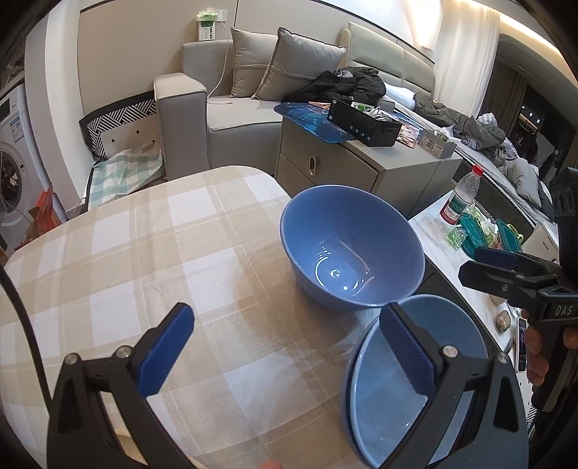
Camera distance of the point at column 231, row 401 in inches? 6.8 in
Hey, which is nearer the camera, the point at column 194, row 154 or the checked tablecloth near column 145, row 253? The checked tablecloth near column 145, row 253
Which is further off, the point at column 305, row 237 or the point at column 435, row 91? The point at column 435, row 91
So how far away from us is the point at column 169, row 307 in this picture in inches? 9.0 in
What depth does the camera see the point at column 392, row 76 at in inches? 64.1 in
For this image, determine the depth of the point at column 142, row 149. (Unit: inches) 46.4 in
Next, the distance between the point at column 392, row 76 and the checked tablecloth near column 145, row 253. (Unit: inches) 100.0 in
